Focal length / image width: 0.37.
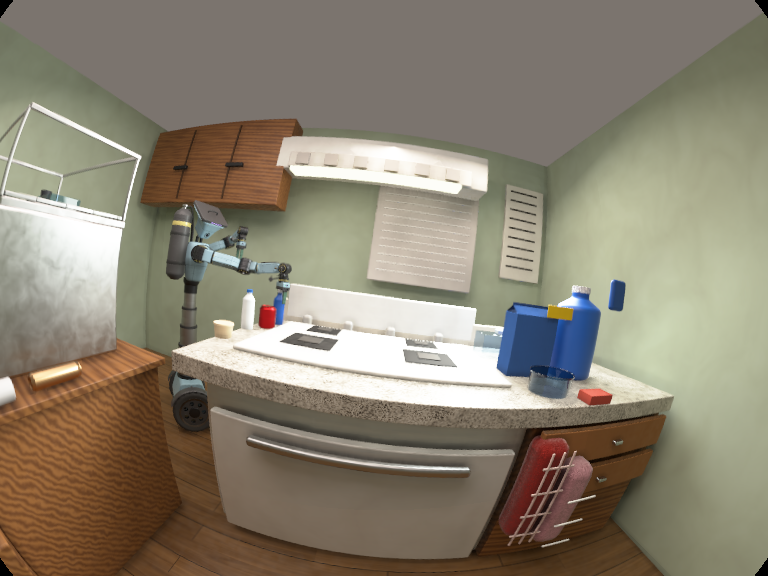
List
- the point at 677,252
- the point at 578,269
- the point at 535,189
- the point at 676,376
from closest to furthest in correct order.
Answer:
1. the point at 676,376
2. the point at 677,252
3. the point at 578,269
4. the point at 535,189

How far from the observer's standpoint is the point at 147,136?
7.183ft

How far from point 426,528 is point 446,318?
1301 mm

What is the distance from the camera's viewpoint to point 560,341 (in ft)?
4.008

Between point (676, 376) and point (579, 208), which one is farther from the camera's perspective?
point (579, 208)

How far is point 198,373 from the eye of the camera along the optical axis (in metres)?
0.834

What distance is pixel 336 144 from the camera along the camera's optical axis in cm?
227.8

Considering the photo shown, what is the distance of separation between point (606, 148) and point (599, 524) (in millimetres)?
2687

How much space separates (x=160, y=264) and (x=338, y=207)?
2.387 metres

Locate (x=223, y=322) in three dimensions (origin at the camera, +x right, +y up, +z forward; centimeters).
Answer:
(-76.0, -16.3, 118.6)

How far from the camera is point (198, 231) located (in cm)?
168.4

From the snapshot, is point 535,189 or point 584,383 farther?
point 535,189

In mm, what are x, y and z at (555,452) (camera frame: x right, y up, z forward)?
(603, -578, 749)

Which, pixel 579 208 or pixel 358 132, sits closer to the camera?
pixel 579 208

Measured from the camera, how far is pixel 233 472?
862 mm

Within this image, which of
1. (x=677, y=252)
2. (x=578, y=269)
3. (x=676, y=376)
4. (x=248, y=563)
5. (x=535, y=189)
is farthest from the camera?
(x=535, y=189)

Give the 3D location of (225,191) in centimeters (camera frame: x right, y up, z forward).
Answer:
(-151.2, 92.0, 230.0)

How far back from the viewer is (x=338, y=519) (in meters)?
0.861

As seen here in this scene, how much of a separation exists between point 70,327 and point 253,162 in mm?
2199

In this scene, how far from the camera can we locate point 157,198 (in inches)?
91.02

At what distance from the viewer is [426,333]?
1.872 meters

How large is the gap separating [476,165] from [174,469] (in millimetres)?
3229

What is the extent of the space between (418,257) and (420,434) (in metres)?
1.859
